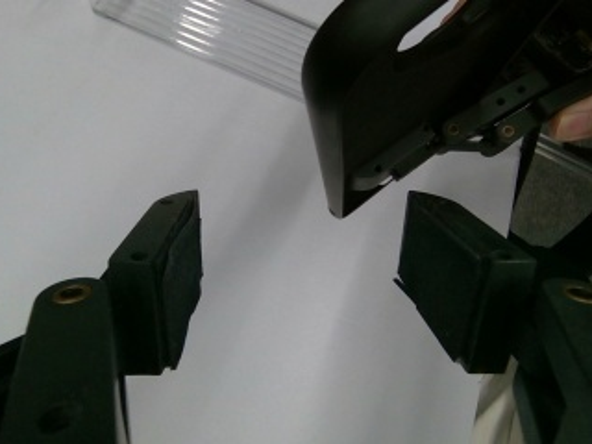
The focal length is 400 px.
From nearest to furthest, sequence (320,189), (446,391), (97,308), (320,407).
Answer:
(97,308) < (320,407) < (446,391) < (320,189)

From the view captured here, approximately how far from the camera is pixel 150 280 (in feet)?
0.242

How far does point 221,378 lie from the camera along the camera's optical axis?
9.73 inches

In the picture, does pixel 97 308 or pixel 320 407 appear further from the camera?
pixel 320 407

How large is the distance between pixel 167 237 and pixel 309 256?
0.701 feet

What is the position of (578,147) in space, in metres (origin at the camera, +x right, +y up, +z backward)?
(0.877, 0.234, -1.283)

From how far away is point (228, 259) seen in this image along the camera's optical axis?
0.279 metres

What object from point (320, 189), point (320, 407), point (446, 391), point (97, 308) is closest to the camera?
point (97, 308)

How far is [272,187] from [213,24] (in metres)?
0.171

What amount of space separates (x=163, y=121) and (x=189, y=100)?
1.14 inches

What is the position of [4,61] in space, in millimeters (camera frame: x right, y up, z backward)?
(-231, 127, -305)

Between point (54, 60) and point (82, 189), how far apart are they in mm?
123

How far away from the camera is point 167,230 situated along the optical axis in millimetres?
85

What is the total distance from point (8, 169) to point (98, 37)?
0.138 meters

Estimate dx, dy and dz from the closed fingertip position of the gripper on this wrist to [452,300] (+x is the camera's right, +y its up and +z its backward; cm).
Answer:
(2.9, -1.5, 2.5)

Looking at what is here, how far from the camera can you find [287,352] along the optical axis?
26.2cm

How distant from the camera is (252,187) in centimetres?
30.5

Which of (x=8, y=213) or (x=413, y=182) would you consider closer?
(x=8, y=213)

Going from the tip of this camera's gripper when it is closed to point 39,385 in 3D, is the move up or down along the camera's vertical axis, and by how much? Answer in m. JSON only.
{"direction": "down", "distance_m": 0.020}

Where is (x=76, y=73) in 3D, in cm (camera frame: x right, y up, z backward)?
(-17.7, 12.0, -31.4)

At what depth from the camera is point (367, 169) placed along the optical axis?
0.567 feet

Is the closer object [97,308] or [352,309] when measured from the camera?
[97,308]

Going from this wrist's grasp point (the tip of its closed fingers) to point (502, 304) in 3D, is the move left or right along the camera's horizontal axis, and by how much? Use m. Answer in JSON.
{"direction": "right", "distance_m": 0.035}

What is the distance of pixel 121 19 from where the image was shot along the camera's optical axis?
0.343 m

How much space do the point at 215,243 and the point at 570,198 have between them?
1.277 metres

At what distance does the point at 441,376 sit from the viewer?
27.6 cm

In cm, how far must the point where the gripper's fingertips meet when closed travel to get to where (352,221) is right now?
20.2
